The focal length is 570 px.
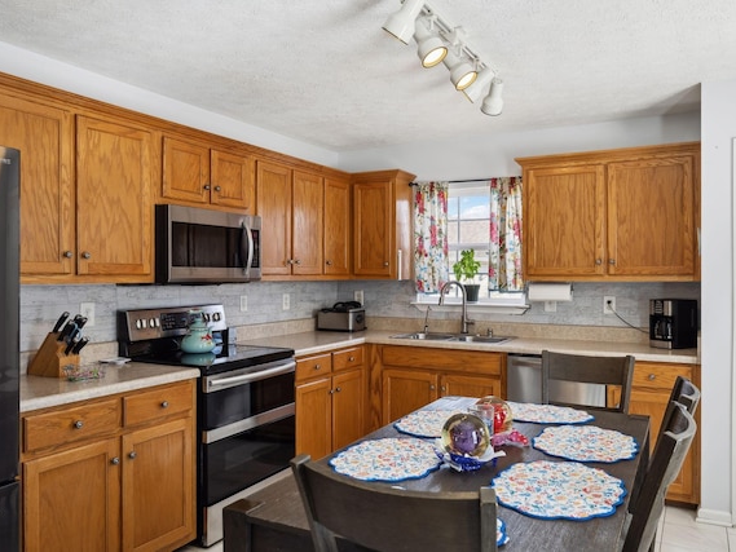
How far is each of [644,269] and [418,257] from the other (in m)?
1.72

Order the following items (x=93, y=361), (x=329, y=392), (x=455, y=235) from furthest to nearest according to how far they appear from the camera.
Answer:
(x=455, y=235) → (x=329, y=392) → (x=93, y=361)

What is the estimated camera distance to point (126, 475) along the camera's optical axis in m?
2.48

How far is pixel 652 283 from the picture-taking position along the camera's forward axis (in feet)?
12.6

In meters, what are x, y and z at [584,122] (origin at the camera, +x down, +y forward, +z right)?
(-1.08, 4.01, 1.51)

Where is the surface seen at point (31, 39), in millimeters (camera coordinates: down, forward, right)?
(-1064, 2574, -1511)

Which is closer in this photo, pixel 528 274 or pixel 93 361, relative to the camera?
pixel 93 361

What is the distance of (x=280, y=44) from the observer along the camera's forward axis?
2.62 m

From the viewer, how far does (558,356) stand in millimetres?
2583

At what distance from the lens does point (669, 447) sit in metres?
1.23

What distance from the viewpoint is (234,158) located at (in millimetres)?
3476

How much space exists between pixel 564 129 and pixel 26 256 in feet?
11.4

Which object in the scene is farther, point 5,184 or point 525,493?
point 5,184

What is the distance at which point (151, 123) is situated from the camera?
2.95 meters

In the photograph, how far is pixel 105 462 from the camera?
2.40m

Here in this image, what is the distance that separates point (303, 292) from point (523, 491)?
3422 mm

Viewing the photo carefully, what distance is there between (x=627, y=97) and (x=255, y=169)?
7.60 feet

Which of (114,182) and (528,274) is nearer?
(114,182)

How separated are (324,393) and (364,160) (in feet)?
6.97

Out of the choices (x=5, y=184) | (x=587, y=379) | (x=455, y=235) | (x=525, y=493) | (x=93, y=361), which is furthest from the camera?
(x=455, y=235)

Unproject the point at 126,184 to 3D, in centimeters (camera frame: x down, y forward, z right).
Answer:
(-45, 281, -119)

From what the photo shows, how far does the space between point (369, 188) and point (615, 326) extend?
209 cm

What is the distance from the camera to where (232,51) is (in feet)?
8.86
